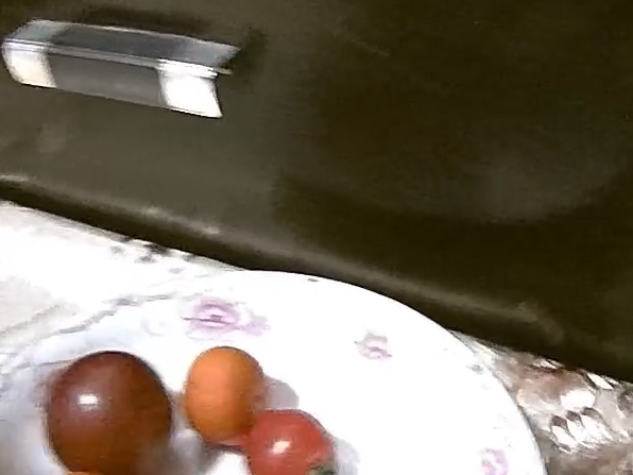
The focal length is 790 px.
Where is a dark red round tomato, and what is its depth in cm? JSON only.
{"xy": [288, 450], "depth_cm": 22.6}
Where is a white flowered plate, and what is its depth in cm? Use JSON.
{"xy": [424, 430], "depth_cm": 24.5}
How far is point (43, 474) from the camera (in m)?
0.237
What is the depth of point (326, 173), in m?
0.269
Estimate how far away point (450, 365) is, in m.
0.246
